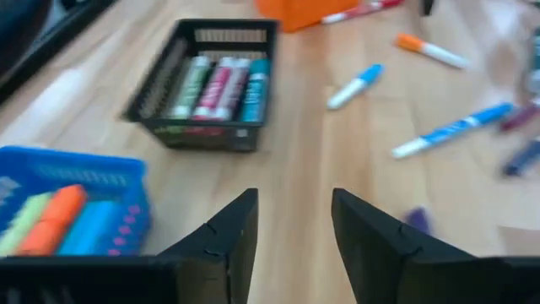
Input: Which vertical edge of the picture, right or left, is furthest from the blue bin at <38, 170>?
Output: Right
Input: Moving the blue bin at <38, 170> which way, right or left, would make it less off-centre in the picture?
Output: Right
